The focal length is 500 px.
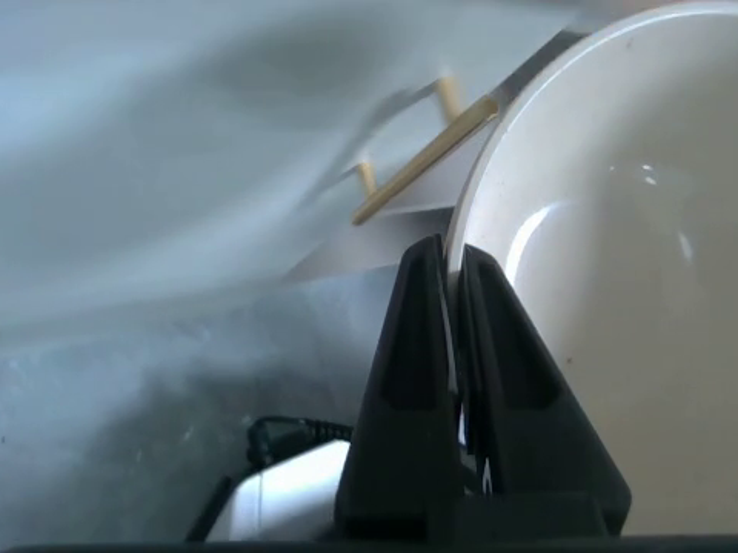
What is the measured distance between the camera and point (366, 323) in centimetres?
90.7

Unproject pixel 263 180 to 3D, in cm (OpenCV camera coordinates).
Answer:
(-5.6, -5.2, 27.7)

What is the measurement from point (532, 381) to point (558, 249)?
0.080 metres

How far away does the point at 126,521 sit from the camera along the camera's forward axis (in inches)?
27.82

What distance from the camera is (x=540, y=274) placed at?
149mm

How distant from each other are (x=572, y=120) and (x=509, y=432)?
0.091 meters

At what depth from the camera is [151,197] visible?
0.252 meters

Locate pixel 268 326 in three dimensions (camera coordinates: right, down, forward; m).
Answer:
(-0.160, 0.081, 0.828)

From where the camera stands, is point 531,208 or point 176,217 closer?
point 531,208

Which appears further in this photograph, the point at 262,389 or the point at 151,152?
the point at 262,389

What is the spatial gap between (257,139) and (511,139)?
0.461ft

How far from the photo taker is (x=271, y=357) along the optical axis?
827 millimetres

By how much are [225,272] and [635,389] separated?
0.382 m

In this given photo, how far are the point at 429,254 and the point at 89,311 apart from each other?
0.435 meters

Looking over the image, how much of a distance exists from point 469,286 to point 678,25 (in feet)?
0.251

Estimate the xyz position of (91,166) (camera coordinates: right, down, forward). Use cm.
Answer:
(-10.8, -4.3, 20.4)

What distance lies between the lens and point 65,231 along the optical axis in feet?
0.864

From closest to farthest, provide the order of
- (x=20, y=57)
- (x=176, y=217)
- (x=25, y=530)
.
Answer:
(x=20, y=57) → (x=176, y=217) → (x=25, y=530)

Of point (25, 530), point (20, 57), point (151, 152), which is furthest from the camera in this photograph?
point (25, 530)

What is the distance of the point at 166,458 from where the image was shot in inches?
29.19

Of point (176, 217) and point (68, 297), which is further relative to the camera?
point (68, 297)

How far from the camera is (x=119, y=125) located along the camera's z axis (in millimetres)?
180

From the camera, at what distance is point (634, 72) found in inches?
4.64
